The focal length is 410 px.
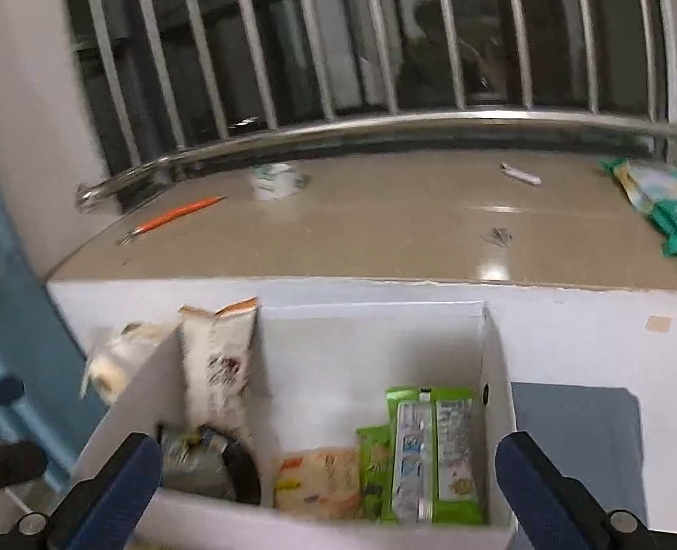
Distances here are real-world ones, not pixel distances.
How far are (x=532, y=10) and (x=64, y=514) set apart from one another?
0.854 m

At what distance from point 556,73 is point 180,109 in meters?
0.823

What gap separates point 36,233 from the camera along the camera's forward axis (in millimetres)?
622

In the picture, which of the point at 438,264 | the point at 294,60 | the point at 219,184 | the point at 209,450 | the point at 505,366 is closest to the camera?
the point at 505,366

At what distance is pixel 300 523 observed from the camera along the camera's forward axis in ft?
0.582

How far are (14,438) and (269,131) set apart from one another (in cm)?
82.1

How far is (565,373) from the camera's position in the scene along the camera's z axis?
36.8 cm

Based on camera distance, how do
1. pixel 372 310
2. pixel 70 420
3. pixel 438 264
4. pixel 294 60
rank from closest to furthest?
pixel 372 310
pixel 438 264
pixel 70 420
pixel 294 60

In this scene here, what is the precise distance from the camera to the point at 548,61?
0.603 m

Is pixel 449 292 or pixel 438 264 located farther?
pixel 438 264

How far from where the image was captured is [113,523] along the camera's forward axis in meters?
0.067

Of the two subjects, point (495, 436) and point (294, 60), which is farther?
point (294, 60)

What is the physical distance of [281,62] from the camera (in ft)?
2.515

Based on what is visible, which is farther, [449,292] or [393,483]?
[449,292]

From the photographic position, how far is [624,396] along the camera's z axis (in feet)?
1.116

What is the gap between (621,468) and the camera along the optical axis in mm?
267

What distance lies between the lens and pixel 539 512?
2.92 inches

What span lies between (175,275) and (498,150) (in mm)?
665

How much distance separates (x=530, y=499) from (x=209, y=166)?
1109 mm

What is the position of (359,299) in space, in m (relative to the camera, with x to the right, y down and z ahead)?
(0.019, 0.021, 0.360)

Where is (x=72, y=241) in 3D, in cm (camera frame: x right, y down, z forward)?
(-54.9, -8.4, 71.3)

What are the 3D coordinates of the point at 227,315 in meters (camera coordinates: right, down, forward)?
(-0.101, 0.036, 0.361)

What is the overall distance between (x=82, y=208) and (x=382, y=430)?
2.504ft
